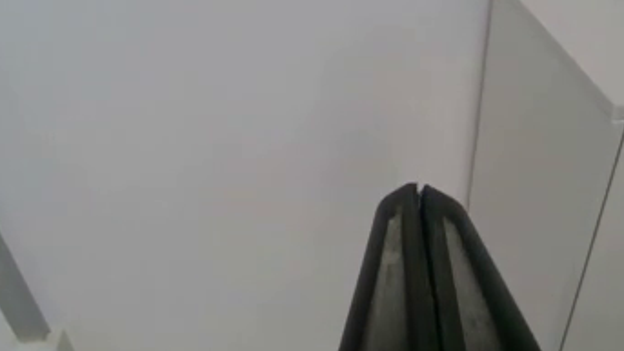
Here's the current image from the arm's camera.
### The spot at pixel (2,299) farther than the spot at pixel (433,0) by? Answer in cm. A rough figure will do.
12 cm

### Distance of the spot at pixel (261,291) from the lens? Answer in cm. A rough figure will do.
59 cm

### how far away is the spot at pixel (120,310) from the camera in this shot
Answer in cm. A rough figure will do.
59 cm

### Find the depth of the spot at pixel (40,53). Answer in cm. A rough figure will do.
46 cm

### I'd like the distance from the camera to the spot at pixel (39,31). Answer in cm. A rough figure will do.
45 cm

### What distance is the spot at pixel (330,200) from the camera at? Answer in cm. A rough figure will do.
53 cm

